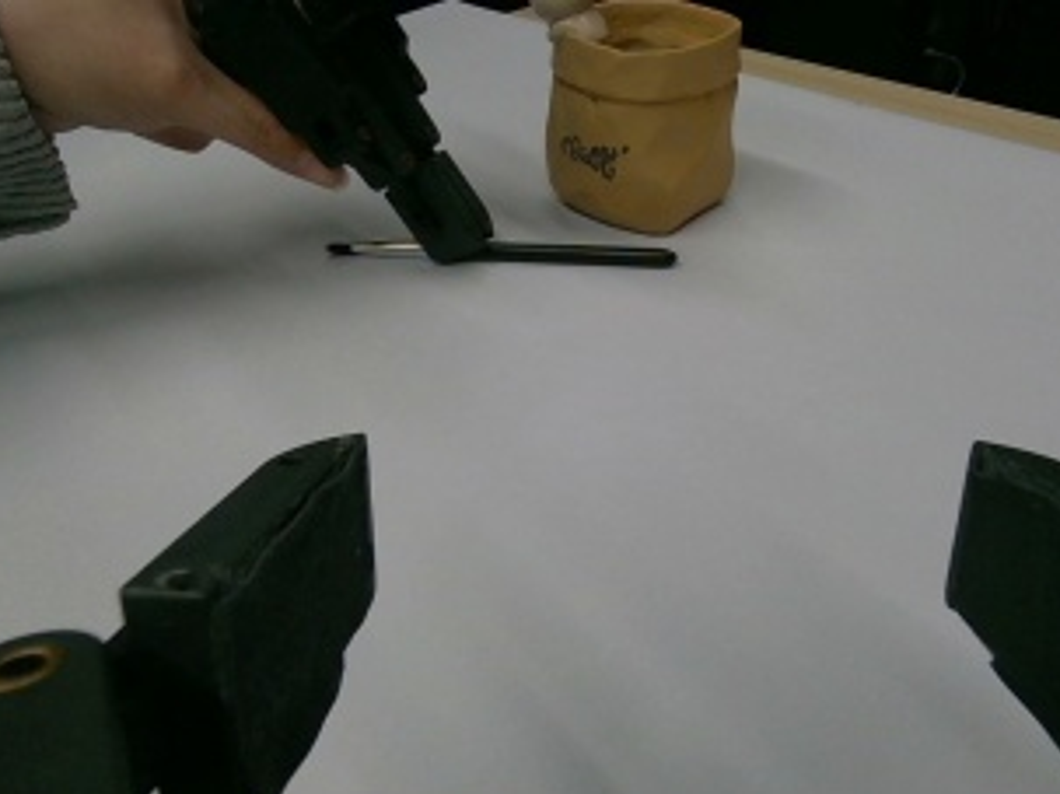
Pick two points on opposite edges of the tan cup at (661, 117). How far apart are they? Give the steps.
Physical size ≈ 7.5 cm
Endpoints: (551, 110), (729, 122)
Size in the image = √((729 − 551)² + (122 − 110)²) = 178 px
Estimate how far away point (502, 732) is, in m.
0.17
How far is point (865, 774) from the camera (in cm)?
16.0
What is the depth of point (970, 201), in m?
0.34
